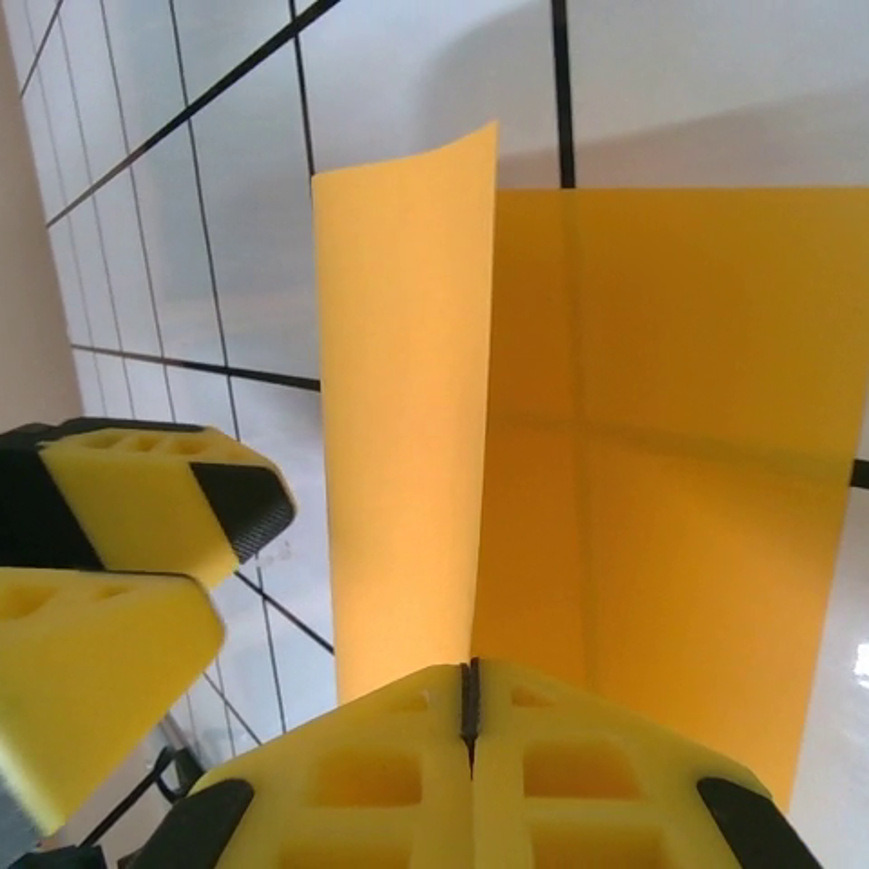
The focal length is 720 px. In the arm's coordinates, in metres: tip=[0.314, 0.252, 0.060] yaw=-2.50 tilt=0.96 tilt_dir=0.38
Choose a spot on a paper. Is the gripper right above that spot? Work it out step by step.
Paper: pixel (674, 417)
Spot straight below the gripper: (704, 599)
Error right in the picture ~ -0.007 m
Error up in the picture ~ 0.030 m
Picture right, in the arm's axes = (cos(yaw), sin(yaw)) = (cos(-2.50), sin(-2.50)) = (-0.801, -0.598)
Picture up, in the arm's axes = (-sin(yaw), cos(yaw)) = (0.598, -0.801)
Move = error right * picture right + error up * picture up = -0.007 * (-0.801, -0.598) + 0.030 * (0.598, -0.801) = (0.024, -0.020) m
New position = tip + move = (0.314, 0.252) + (0.024, -0.020) = (0.338, 0.232) m
Length of the move = sqrt(0.024**2 + (-0.020)**2) = 0.031 m
Lined up (within 0.02 m)? 0.031 >= 0.02, so no
